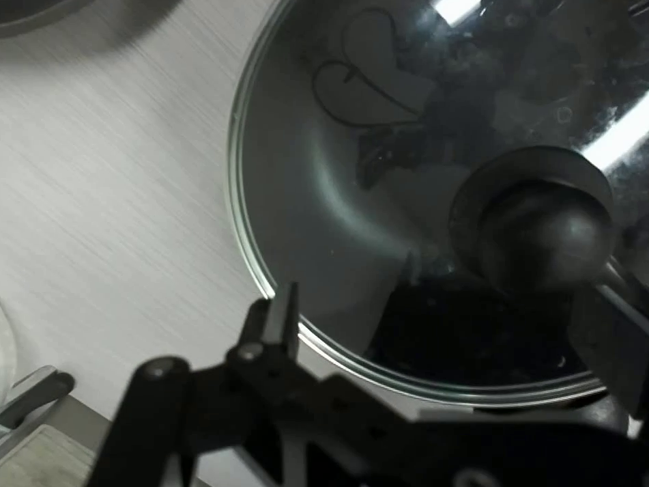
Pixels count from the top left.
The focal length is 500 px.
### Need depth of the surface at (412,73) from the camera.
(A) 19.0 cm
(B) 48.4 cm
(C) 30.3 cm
(C)

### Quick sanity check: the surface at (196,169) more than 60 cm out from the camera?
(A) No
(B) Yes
(A)

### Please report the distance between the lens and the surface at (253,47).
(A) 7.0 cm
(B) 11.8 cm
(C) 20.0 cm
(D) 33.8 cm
(C)

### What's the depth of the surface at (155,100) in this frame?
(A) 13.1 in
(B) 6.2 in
(A)

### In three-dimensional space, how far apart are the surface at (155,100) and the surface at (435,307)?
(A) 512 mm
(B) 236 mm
(B)

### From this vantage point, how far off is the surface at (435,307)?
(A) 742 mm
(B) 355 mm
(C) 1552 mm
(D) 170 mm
(B)

